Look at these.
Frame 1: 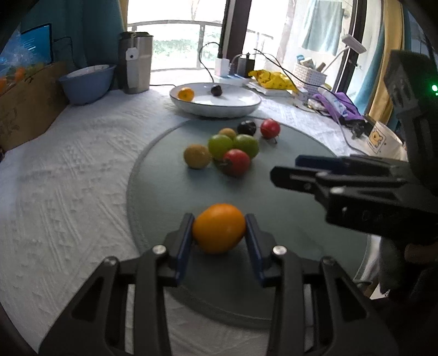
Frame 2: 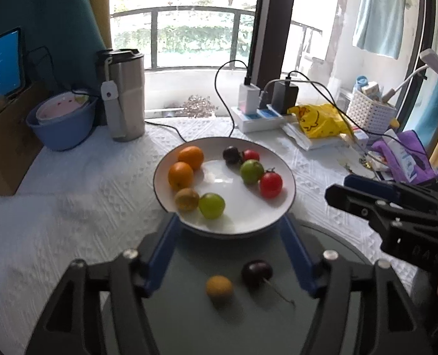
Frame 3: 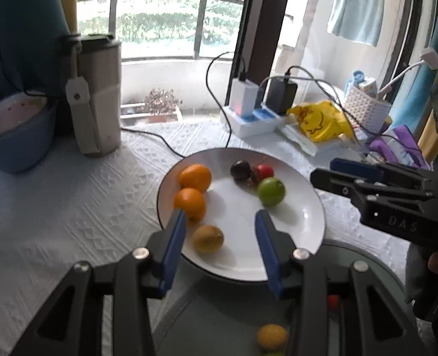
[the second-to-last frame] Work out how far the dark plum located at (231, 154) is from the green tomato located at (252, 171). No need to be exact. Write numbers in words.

Five centimetres.

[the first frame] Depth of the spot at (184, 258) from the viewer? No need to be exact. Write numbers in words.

Eight centimetres.

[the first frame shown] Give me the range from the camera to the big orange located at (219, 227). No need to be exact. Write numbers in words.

Ten centimetres.

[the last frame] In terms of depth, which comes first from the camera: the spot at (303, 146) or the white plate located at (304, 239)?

The white plate located at (304, 239).

